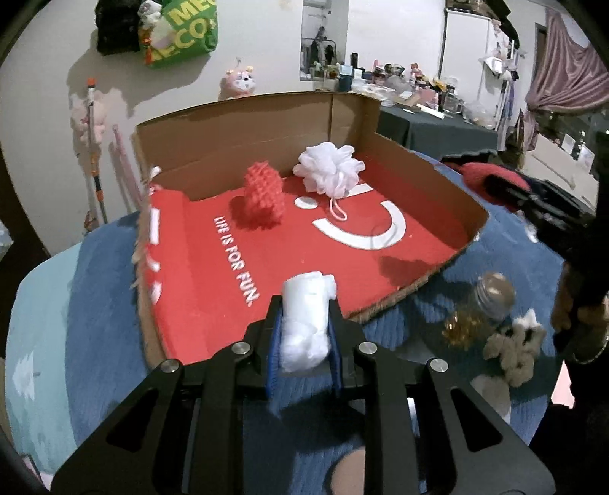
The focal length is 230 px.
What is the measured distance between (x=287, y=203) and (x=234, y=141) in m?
0.114

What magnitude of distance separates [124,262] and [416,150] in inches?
37.76

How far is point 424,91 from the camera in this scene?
3.605ft

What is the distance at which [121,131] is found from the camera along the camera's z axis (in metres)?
0.756

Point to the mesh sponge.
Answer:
[330, 169]

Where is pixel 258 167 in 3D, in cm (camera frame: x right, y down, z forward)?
(-5.3, -9.0, 26.8)

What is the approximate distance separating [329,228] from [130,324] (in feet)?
0.812

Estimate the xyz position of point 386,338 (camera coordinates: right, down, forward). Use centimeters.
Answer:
(7.4, 8.4, 18.6)

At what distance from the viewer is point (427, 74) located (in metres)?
1.323

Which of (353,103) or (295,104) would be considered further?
(353,103)

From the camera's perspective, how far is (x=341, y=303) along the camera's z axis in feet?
0.675

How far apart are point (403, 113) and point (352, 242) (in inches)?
32.35

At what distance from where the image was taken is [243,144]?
0.298 metres

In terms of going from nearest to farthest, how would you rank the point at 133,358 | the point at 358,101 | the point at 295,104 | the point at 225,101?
1. the point at 133,358
2. the point at 225,101
3. the point at 295,104
4. the point at 358,101

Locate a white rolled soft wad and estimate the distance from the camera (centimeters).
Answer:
(306, 324), 9.3 centimeters

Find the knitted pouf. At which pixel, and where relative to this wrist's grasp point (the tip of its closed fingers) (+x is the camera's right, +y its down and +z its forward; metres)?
[263,192], offset (-0.043, -0.091, 0.126)

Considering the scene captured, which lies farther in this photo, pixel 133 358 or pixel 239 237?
pixel 239 237

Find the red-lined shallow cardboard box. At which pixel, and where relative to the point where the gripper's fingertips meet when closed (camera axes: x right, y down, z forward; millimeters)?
(236,125), offset (-87, -190, 145)

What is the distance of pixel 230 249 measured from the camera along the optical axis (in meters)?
0.252

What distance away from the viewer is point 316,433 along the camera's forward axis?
0.128m

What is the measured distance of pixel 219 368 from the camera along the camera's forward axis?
6.4 cm
